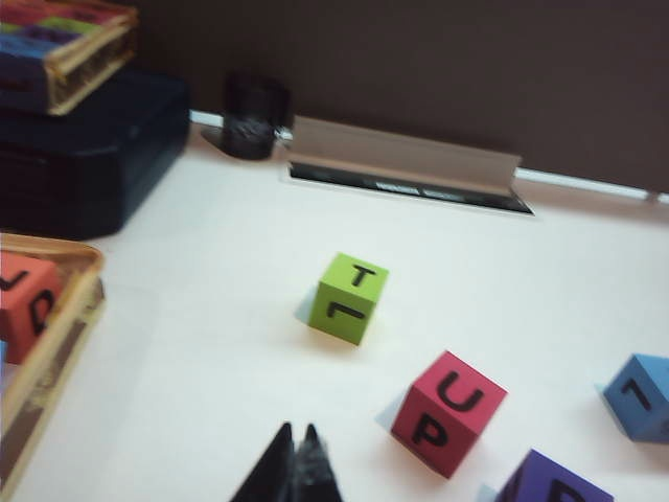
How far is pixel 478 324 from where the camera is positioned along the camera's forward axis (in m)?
0.466

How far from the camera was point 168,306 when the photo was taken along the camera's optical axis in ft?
1.294

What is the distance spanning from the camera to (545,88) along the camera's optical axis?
0.738 meters

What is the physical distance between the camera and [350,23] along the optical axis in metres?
0.655

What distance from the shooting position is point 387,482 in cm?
30.7

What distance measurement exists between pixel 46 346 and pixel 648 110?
0.884 meters

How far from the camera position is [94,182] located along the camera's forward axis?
41.2 centimetres

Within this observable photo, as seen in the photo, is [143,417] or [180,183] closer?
[143,417]

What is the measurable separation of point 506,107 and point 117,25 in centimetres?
55.5

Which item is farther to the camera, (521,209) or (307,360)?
(521,209)

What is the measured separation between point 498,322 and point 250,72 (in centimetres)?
47.8

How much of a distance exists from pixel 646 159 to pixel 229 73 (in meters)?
0.713

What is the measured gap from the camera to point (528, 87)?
2.408 ft

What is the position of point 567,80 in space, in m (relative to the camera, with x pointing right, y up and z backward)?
(0.344, 0.265, -0.734)

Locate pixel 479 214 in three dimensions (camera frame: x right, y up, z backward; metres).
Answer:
(0.195, 0.054, -0.680)

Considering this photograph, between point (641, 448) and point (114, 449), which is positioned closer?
point (114, 449)

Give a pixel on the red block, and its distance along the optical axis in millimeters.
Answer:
(450, 412), 301 millimeters

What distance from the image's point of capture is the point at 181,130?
0.598 m
